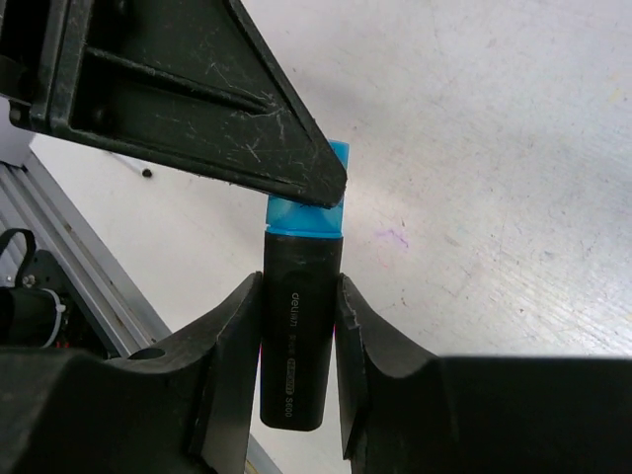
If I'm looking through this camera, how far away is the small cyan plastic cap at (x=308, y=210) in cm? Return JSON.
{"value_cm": 13.0}

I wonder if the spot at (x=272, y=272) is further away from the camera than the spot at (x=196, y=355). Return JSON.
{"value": true}

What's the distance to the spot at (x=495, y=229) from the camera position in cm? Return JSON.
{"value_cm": 25.8}

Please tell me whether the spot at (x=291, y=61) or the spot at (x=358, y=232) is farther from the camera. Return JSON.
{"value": "spot at (x=291, y=61)"}

